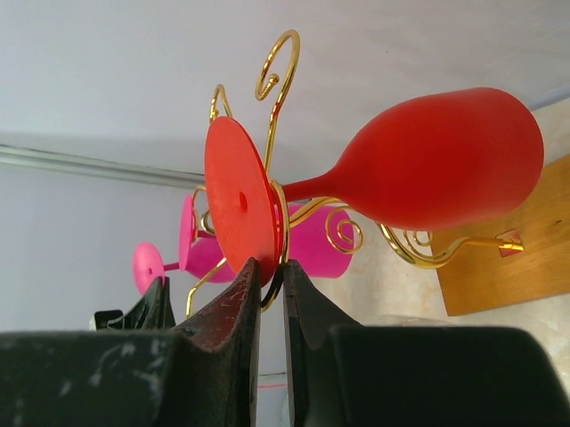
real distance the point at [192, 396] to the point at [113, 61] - 0.42 m.
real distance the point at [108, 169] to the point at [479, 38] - 0.68 m.
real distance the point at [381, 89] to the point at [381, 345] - 0.42 m.
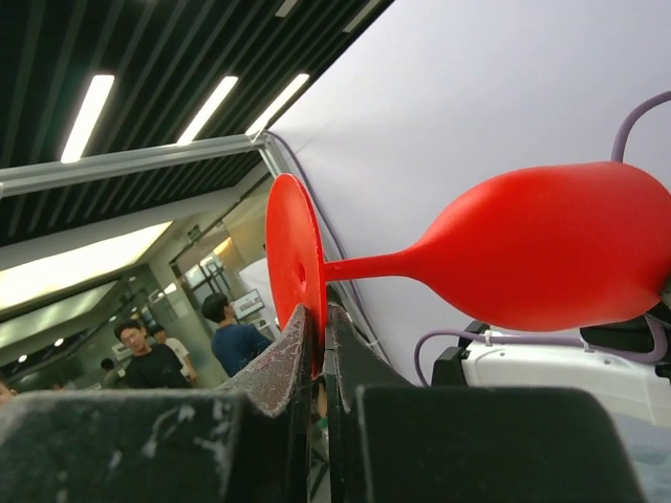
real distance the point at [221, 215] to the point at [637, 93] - 5.04 m.
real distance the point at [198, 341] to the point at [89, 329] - 1.35 m.
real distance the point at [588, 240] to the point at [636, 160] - 0.56 m.
